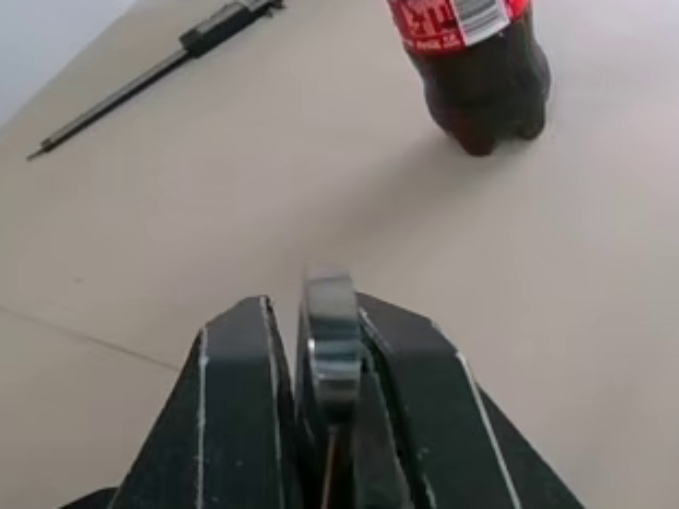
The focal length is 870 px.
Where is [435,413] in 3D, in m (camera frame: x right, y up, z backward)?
(0.008, -0.013, -0.072)

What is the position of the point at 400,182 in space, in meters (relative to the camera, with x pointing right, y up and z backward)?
(0.030, 0.037, -0.449)

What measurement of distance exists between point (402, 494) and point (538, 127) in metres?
0.380

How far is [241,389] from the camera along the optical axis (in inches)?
2.90

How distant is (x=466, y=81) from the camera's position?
1.335 feet

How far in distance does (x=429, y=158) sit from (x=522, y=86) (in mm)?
64

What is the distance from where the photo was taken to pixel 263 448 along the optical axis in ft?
0.220

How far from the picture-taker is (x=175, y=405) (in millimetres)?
74

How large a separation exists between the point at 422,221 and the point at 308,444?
0.354 m

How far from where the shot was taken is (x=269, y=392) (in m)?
0.073

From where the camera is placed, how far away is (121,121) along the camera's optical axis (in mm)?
655

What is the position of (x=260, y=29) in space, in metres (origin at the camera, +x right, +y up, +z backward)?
(-0.062, 0.177, -0.671)

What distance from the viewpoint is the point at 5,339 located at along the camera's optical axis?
0.483m

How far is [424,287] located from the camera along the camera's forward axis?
38.8 cm

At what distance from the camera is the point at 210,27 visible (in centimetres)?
67.9
